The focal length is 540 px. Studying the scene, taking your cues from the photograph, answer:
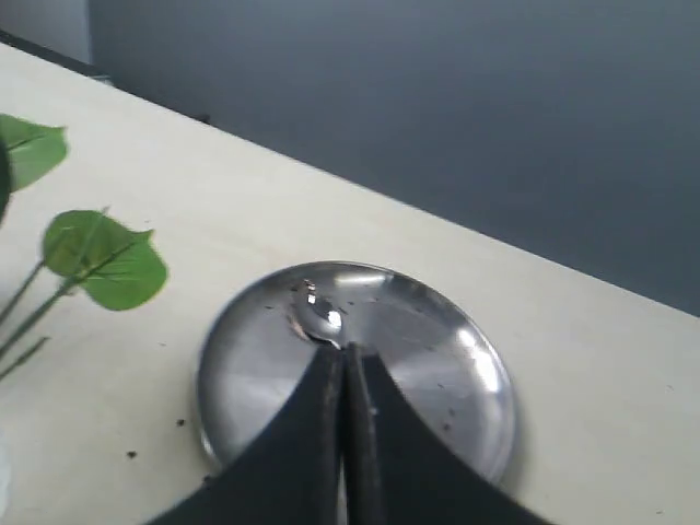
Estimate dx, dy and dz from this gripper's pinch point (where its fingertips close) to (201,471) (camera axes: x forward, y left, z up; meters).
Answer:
(0.256, 0.101, -0.127)

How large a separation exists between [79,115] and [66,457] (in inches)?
18.11

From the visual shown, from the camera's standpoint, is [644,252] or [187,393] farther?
[644,252]

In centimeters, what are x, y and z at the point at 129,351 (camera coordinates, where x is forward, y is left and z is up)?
(43.7, 17.6, -8.8)

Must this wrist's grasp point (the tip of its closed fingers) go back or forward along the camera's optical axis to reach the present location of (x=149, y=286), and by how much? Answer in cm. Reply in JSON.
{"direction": "forward", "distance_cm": 22.4}

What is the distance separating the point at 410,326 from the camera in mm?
511

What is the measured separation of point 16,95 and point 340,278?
0.49 m

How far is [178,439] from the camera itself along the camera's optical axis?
389 millimetres

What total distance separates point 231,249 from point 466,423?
0.28 meters

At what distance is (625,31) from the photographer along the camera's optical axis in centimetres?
72.5

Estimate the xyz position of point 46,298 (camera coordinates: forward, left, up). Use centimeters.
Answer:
(46.0, 25.5, -4.7)

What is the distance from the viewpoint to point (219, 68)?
1003mm

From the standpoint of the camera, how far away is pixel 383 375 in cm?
10.1

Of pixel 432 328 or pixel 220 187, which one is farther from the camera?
pixel 220 187

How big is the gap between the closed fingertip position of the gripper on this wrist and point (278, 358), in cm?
34.8

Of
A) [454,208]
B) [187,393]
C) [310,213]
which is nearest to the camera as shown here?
[187,393]

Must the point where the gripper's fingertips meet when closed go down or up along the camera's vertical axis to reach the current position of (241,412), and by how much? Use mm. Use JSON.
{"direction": "down", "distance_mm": 98}

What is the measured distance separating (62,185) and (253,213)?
0.20 metres

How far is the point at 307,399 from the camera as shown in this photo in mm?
91

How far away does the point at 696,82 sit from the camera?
28.66 inches

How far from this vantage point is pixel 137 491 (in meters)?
0.36

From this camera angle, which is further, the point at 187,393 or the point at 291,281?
the point at 291,281

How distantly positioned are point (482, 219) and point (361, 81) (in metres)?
0.32

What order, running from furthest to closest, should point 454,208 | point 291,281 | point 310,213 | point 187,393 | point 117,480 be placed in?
point 454,208 > point 310,213 > point 291,281 > point 187,393 > point 117,480

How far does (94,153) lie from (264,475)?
0.64 m

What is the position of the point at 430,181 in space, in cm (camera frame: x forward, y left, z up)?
(95.8, -14.5, 10.9)

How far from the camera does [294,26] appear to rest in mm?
898
